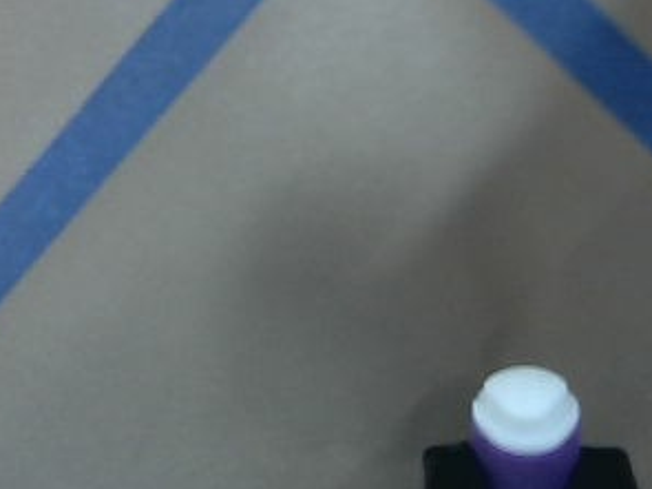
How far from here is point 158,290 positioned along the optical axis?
0.562ft

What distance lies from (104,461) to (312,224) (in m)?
0.06

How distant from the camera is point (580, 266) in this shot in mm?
159

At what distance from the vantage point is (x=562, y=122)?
151 mm

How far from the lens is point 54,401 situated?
0.18m

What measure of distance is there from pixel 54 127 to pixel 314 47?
0.140 feet

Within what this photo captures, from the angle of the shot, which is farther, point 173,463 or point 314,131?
point 173,463

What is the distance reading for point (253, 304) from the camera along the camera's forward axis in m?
0.17

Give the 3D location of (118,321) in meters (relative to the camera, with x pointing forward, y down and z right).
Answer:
(0.174, 0.012, -0.034)

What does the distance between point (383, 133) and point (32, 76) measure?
54 millimetres

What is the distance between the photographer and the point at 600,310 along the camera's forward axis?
6.37 inches

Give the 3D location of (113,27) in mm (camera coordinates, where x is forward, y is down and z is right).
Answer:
(155, -32, -32)

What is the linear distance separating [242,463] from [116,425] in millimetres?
22

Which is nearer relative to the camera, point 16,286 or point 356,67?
point 356,67

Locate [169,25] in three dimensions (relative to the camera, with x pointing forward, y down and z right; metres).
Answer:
(0.154, -0.033, -0.023)

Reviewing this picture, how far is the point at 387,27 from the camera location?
0.15 m

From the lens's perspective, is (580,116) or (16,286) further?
(16,286)

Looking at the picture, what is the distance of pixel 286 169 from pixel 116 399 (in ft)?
0.17

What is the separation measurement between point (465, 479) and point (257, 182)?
0.178 ft

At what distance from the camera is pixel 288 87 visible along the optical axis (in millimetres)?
155

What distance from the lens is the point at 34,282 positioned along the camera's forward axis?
0.17m
